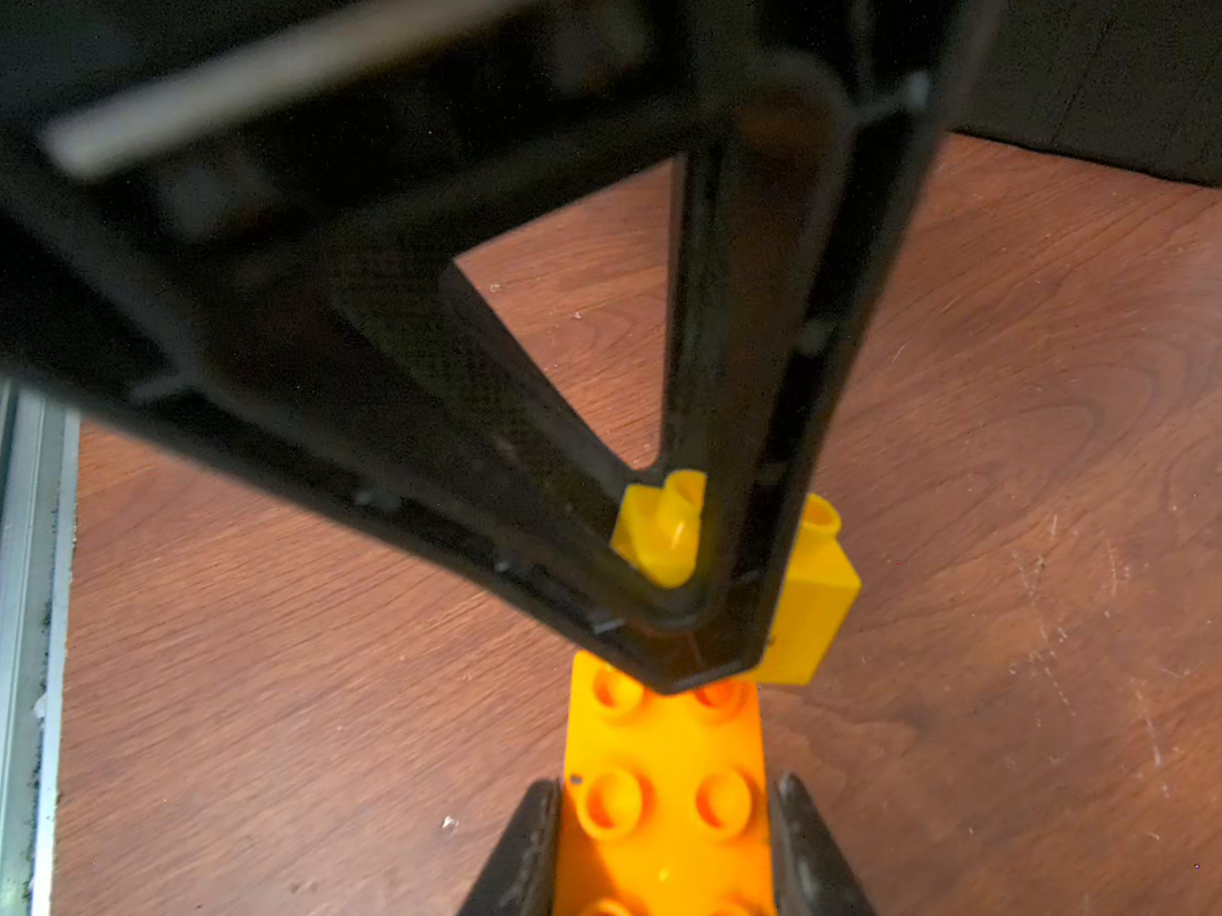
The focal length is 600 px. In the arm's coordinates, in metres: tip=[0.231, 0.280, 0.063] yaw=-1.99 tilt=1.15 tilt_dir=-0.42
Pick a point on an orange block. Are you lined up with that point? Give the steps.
Orange block: pixel (661, 905)
Going straight down, the gripper lands at: (675, 816)
Gap right in the image ~ -0.002 m
Gap up in the image ~ -0.012 m
Image right, in the arm's axes = (cos(yaw), sin(yaw)) = (cos(-1.99), sin(-1.99)) = (-0.407, -0.913)
Image up, in the arm's axes = (-sin(yaw), cos(yaw)) = (0.913, -0.407)
Move = gap right * image right + gap up * image up = -0.002 * (-0.407, -0.913) + (-0.012) * (0.913, -0.407) = (-0.010, 0.007) m
Target = tip + move = (0.231, 0.280) + (-0.010, 0.007) = (0.221, 0.287) m
Length of the move = sqrt((-0.010)**2 + 0.007**2) = 0.012 m
Lined up (within 0.02 m)? 0.012 < 0.02, so yes
